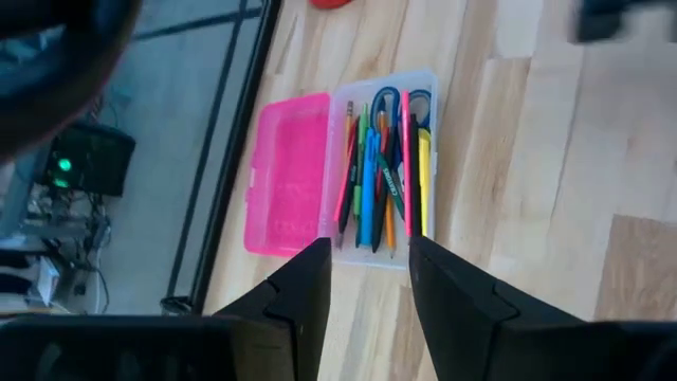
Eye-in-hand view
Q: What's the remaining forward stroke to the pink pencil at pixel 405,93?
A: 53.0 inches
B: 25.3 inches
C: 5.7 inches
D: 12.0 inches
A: D
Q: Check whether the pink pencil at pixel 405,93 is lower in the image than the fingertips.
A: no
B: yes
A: A
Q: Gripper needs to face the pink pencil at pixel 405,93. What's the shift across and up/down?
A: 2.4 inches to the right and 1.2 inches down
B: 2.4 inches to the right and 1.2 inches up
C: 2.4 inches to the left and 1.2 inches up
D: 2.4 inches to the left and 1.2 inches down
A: B
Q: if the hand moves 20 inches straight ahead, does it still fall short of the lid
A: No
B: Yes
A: A
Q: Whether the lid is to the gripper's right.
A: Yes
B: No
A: B
